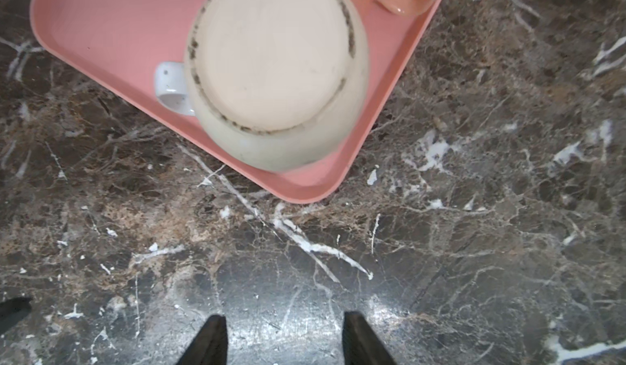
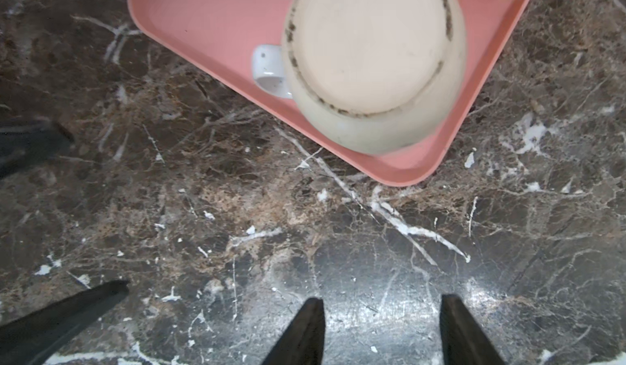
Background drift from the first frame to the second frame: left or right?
Right.
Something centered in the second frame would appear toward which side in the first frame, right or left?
Left.
